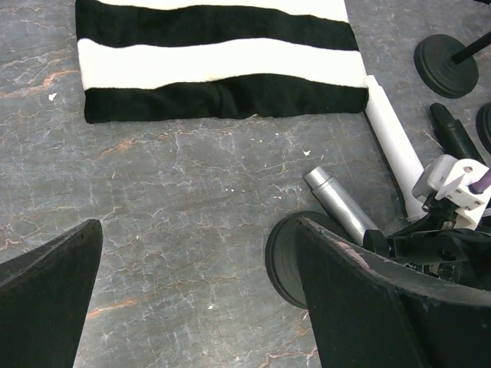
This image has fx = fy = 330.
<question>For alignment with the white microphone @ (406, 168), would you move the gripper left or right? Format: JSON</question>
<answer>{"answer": "right"}</answer>
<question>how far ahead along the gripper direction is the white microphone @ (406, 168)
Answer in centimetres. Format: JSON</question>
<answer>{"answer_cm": 20.5}</answer>
